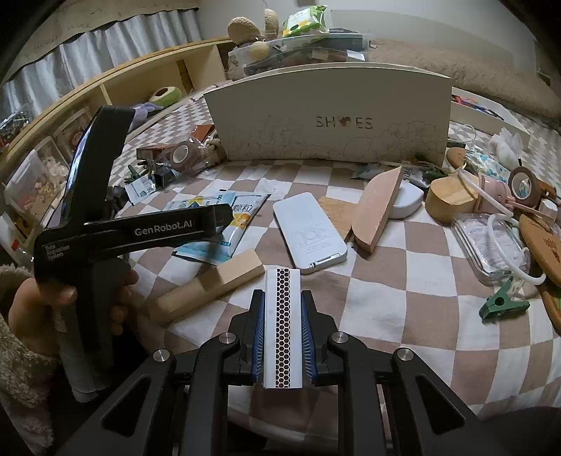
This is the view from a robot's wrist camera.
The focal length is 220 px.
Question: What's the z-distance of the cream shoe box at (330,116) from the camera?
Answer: ~206 mm

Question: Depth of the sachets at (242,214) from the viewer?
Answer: ~196 mm

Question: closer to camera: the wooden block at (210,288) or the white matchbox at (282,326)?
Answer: the white matchbox

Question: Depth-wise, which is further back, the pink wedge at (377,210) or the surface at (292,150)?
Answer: the surface at (292,150)

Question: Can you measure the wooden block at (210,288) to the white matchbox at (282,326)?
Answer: ~67 mm

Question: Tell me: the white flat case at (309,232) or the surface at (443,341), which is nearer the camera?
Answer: the surface at (443,341)

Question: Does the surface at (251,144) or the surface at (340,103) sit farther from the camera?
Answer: the surface at (251,144)

